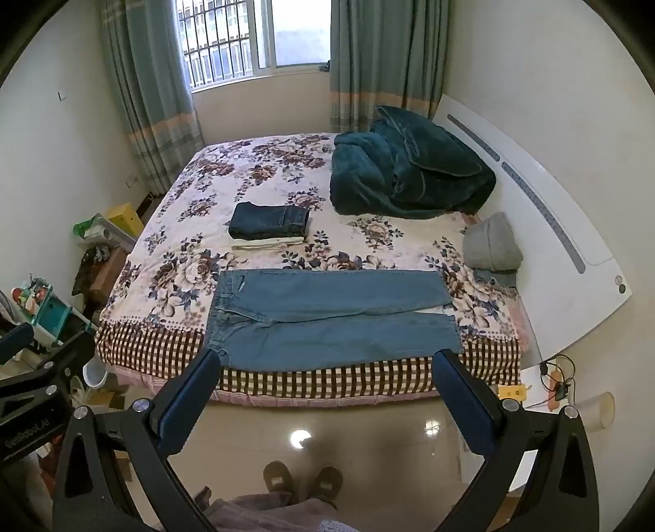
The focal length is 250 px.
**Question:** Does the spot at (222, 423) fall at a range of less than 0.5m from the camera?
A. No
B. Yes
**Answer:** A. No

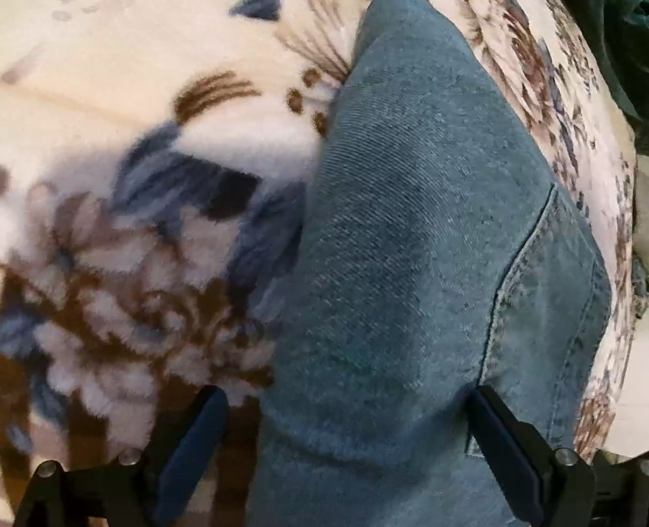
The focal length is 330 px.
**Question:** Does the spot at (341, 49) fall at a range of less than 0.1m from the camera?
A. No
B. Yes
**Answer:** A. No

